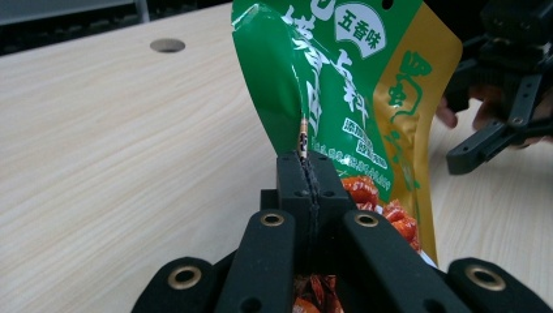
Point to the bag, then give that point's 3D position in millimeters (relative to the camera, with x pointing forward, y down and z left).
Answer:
[346, 85], at (155, -39, -38)

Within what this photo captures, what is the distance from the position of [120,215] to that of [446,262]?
10.28 inches

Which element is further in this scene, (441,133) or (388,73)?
(441,133)

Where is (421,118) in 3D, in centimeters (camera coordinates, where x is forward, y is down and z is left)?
(17.7, -2.4, -9.1)

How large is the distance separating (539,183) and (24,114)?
21.59 inches

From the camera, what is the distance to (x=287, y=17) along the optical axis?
143mm

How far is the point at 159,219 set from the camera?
0.717 ft

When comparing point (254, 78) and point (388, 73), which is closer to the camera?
point (254, 78)

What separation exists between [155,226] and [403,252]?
0.197 m

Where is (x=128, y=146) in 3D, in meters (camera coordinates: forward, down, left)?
(0.266, -0.010, 0.140)

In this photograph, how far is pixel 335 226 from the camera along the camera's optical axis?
80mm

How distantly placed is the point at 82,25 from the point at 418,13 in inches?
90.85

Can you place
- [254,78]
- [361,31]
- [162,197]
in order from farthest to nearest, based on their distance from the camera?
[162,197] > [361,31] > [254,78]

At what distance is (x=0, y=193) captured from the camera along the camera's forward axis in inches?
8.48

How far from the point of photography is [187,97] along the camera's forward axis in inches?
13.09

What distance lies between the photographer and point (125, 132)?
278 mm

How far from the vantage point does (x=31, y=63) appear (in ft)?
1.105

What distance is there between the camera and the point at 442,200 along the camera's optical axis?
10.80 inches
